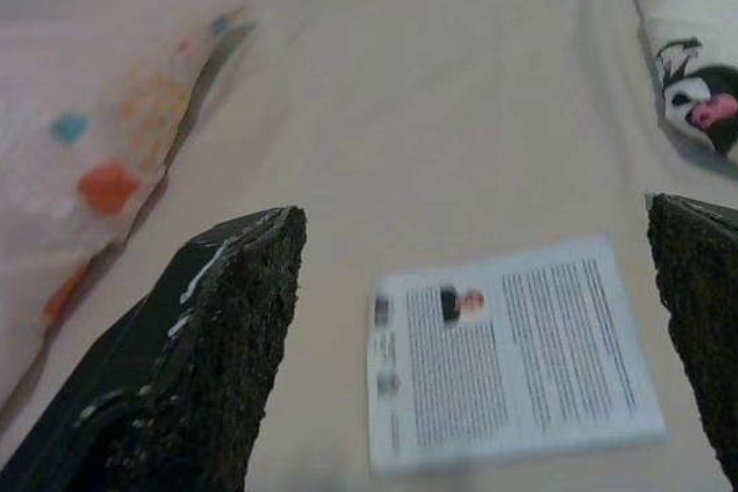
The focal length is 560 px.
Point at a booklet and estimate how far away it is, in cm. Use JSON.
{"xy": [513, 348], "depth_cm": 40.6}
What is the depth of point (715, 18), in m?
0.58
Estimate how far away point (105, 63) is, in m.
0.53
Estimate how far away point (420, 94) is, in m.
0.64
